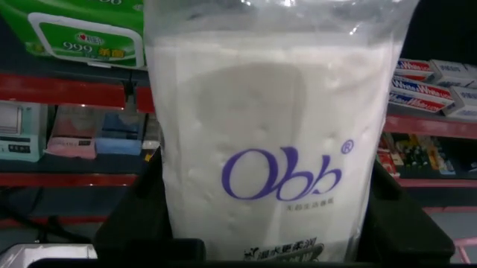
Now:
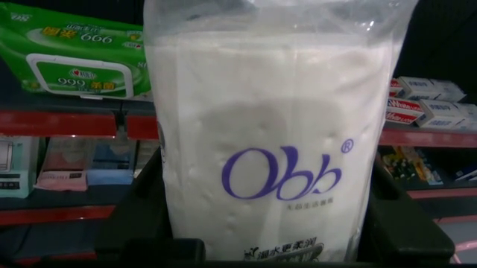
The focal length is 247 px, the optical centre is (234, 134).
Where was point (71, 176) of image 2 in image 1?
[80, 144]
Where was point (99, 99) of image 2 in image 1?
[107, 67]
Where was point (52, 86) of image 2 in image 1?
[57, 51]
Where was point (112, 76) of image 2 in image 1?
[121, 43]
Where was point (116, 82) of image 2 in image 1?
[126, 49]
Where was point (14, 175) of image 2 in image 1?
[24, 139]
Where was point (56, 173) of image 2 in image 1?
[65, 140]
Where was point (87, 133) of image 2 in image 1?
[95, 103]
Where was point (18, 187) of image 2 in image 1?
[28, 151]
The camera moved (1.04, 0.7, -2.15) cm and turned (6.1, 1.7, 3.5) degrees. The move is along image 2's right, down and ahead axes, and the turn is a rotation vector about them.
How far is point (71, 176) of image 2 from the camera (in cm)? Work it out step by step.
Same point in image 1: (80, 144)
Lens distortion: small
With the camera's turn undone = (80, 144) rotated by (-6.1, -1.7, -3.5) degrees = (69, 181)
Shift in y = 181 - 176 = 5 px, too small to triangulate
Depth by eye ≈ 65.4 cm
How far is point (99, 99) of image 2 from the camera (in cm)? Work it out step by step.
Same point in image 1: (107, 67)
Lens distortion: small
With the camera's turn undone = (107, 67) rotated by (-6.1, -1.7, -3.5) degrees = (97, 102)
Shift in y = 102 - 99 = 3 px, too small to triangulate
Depth by eye ≈ 35.8 cm
